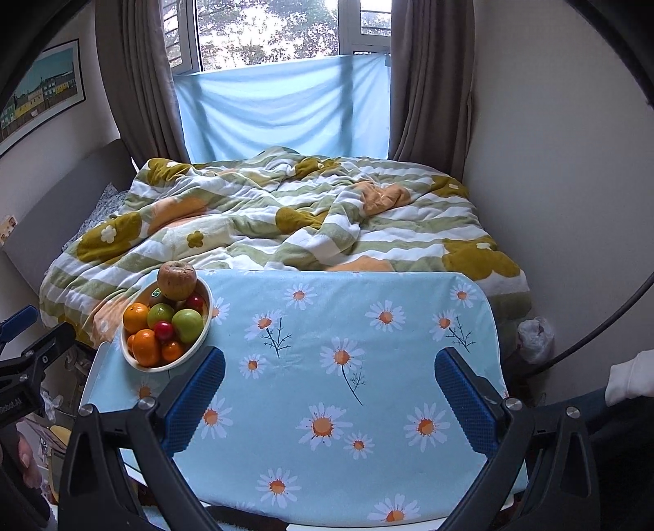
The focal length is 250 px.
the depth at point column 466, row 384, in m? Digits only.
0.080
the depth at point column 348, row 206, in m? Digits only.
0.825
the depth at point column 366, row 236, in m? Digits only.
0.818
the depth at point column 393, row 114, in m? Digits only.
1.128
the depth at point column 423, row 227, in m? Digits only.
0.830
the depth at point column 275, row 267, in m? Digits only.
0.624
